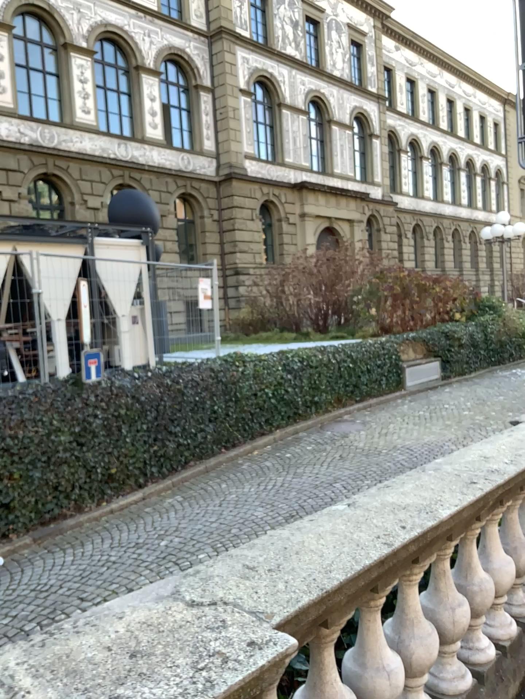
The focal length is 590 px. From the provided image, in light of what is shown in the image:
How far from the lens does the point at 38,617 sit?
121 cm

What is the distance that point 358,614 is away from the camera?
1.80 m

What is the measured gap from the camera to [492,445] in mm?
2568

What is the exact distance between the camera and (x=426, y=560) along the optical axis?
75.2 inches

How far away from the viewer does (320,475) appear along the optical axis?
85.7 inches

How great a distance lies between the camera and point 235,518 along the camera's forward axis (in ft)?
5.71

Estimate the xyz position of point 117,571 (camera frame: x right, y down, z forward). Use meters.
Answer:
(-0.35, 0.56, 1.43)

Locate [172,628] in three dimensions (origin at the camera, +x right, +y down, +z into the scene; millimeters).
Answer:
(-173, 557, 1137)

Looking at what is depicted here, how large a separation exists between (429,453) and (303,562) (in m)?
1.23

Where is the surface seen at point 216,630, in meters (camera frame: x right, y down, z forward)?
(-0.09, 0.56, 1.13)

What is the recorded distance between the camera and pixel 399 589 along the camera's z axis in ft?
6.38

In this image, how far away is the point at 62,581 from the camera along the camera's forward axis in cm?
139

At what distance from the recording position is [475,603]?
2455mm

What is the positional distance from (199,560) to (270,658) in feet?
1.34
